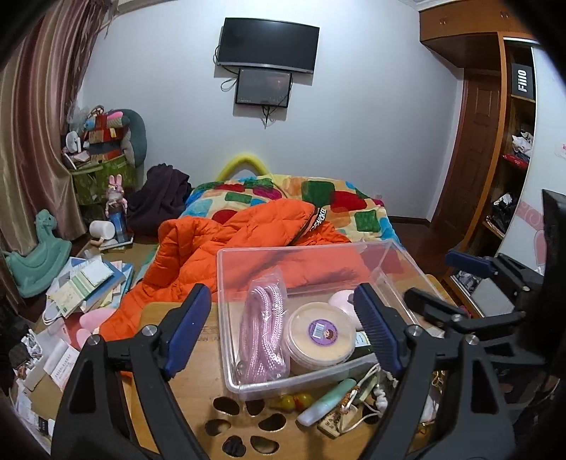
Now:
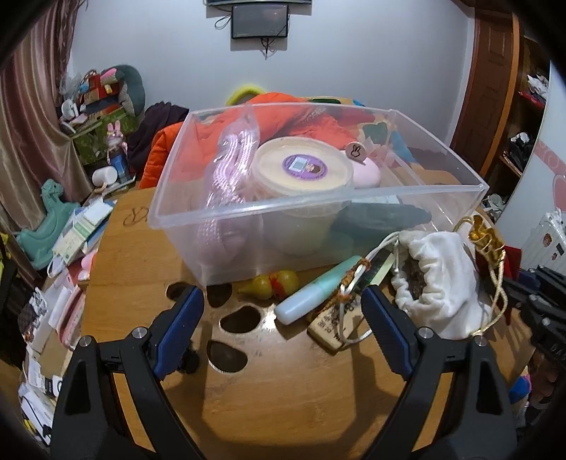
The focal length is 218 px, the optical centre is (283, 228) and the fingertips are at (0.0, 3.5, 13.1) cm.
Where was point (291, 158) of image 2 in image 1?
[313, 325]
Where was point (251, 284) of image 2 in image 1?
[280, 402]
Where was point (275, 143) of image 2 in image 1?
[301, 311]
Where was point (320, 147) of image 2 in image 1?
[331, 308]
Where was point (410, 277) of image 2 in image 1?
[387, 388]
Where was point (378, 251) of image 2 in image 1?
[365, 379]
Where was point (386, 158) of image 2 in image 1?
[377, 279]
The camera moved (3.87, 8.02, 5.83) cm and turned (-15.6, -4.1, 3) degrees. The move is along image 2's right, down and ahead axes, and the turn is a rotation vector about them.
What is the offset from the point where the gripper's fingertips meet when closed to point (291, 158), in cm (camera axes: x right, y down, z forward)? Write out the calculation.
Same point in image 1: (313, 325)
Lens distortion: too large to triangulate
Estimated depth ≈ 13.9 cm
Right of the camera ≈ 0.6 cm
Down from the camera ≈ -4.6 cm
From the fingertips = (right, down, depth) - fingertips = (0.6, -4.6, 13.9) - (0.0, 3.5, 13.1) = (0.6, -8.1, 0.8) cm
Is that point where the fingertips would close? no
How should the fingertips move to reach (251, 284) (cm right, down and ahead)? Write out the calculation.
Same point in image 1: (280, 402)
Lens distortion: large, but it mostly cancels out here
Without the rotation = (280, 402) rotated by (15.6, 4.1, -3) degrees = (301, 320)
Parallax in x = 301 - 251 = 50 px
Pixels from centre = 301 - 283 = 18 px
Depth = (focal length × move right - pixels from centre × move ahead) / parallax = (218 × 3.87 - 18 × 5.83) / 50 = (843.66 - 104.94) / 50 = 738.72 / 50 = 14.8 cm
Right of the camera ≈ -2.3 cm
Down from the camera ≈ 3.9 cm
From the fingertips = (right, down, depth) - fingertips = (-2.3, 3.9, 14.8) - (0.0, 3.5, 13.1) = (-2.3, 0.4, 1.7) cm
Is that point where the fingertips would close? no
